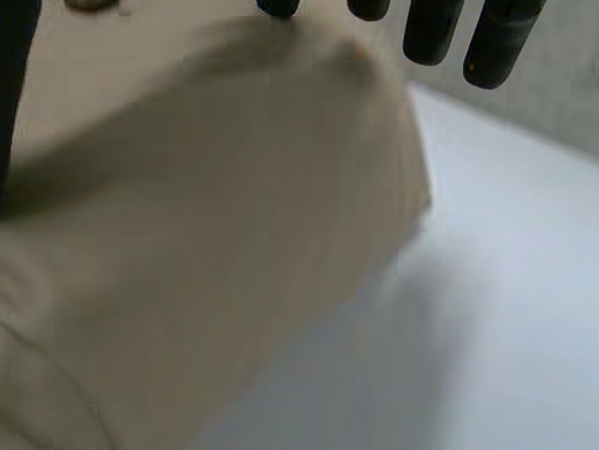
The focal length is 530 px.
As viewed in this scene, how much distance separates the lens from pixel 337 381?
31.1cm

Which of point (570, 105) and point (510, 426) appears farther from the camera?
point (570, 105)

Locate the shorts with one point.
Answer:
(216, 237)

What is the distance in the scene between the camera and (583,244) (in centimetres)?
41.5

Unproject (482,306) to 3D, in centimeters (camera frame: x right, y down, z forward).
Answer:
(12.2, 5.4, 36.5)

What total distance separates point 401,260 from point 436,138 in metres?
0.168

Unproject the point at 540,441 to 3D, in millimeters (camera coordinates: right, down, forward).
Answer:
(131, 118, 301)

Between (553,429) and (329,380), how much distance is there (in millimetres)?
127

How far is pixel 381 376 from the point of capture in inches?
12.52

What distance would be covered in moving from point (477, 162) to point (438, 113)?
7.9 cm

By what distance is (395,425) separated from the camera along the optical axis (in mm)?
297

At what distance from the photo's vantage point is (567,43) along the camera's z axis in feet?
1.594

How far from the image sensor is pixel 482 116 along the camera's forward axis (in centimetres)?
53.5

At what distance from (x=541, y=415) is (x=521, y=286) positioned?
0.096 m

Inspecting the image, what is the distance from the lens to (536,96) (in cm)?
51.2

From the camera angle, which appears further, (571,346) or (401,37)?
(401,37)

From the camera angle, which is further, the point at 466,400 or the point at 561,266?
the point at 561,266

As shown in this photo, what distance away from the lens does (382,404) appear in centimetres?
30.5
